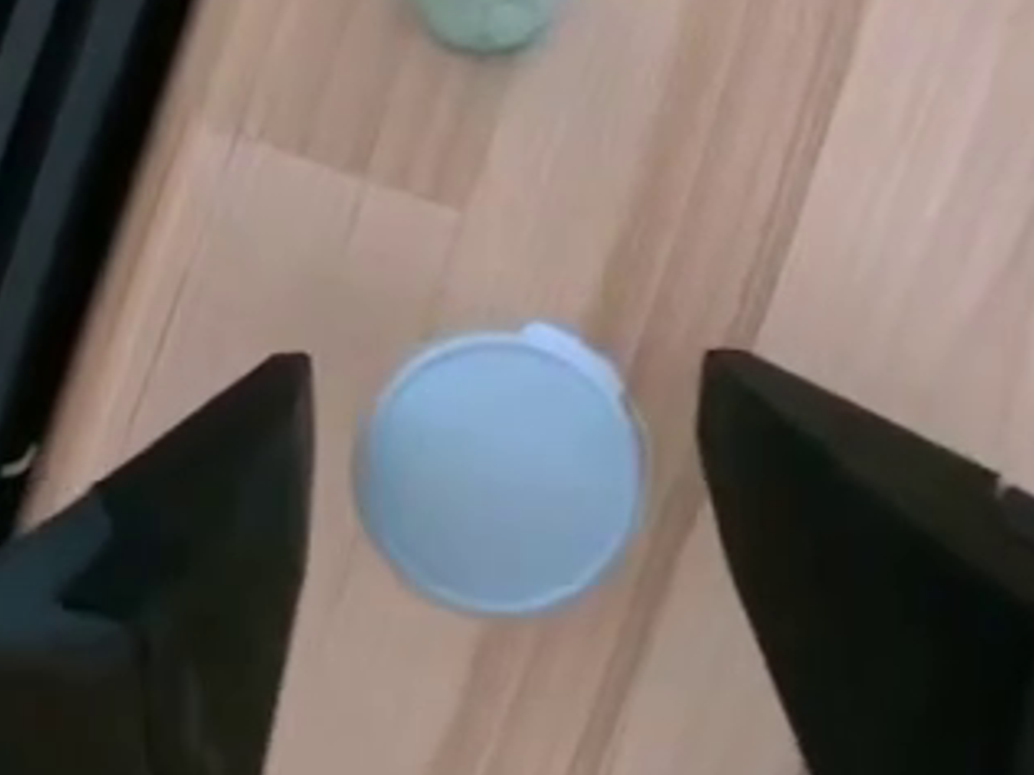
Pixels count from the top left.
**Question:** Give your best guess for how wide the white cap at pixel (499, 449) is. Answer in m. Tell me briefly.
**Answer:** Side to side, the width of the white cap at pixel (499, 449) is about 0.026 metres.

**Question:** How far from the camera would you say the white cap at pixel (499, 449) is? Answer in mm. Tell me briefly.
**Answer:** The camera is separated from the white cap at pixel (499, 449) by 95 millimetres.

